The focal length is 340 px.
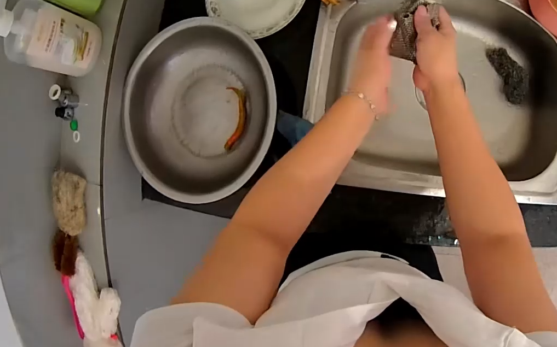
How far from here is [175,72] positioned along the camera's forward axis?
1.972 feet

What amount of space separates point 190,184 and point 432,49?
1.422 ft

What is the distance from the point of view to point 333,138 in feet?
1.190

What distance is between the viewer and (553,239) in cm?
48.6

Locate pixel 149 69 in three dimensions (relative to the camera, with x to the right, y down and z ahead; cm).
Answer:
(-25.2, -18.0, 58.2)

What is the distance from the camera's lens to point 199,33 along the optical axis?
1.862ft

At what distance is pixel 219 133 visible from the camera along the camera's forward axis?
2.096 ft

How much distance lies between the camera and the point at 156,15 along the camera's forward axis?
608mm

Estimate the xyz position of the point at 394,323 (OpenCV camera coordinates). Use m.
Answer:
(0.090, 0.133, 0.259)

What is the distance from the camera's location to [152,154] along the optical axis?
0.610 meters

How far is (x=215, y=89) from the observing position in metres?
0.624

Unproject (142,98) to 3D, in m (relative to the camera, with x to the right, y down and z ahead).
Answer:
(-0.270, -0.129, 0.605)

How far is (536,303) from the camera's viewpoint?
235 mm
